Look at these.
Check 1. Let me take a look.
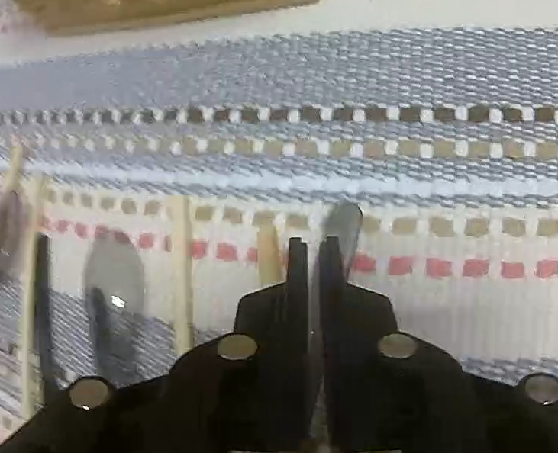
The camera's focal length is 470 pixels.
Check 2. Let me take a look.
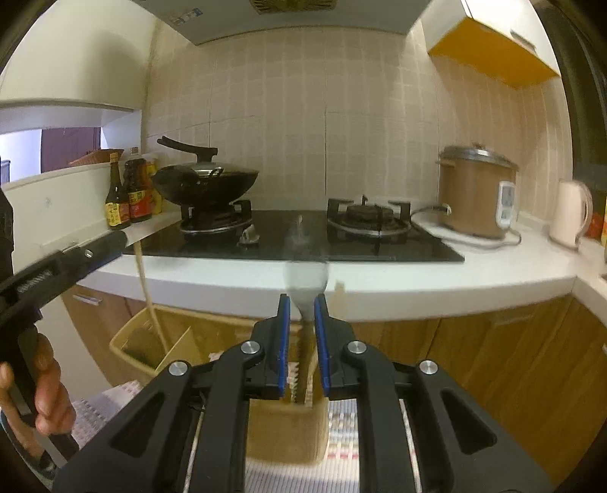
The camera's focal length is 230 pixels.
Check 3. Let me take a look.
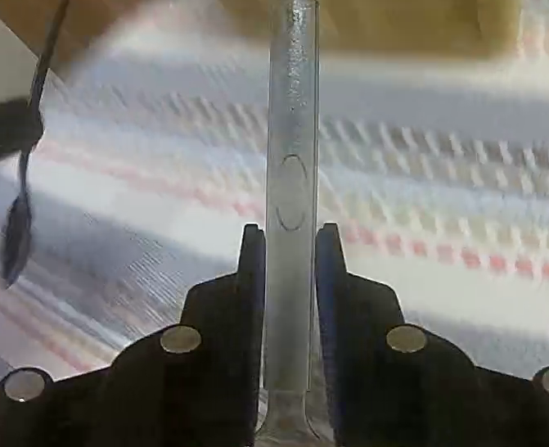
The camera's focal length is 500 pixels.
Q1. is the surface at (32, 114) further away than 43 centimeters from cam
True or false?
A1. false

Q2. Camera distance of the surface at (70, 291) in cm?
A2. 31.8

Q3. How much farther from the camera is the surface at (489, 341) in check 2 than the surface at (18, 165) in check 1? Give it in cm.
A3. 10.5

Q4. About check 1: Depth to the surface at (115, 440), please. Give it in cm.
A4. 7.2

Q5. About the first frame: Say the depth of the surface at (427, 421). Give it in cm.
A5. 6.8

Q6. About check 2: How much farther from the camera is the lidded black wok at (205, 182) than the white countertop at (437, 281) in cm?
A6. 15.9

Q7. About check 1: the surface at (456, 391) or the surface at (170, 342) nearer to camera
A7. surface at (456, 391)

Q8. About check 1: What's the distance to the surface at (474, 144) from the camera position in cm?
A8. 15.7

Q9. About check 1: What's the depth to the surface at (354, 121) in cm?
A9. 17.4

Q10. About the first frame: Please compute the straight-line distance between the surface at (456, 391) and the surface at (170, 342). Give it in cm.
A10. 13.1

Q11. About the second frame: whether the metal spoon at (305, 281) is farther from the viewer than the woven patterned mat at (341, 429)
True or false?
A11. false

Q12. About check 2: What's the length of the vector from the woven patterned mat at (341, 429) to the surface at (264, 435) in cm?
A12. 11.7

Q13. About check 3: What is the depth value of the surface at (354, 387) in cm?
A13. 7.7

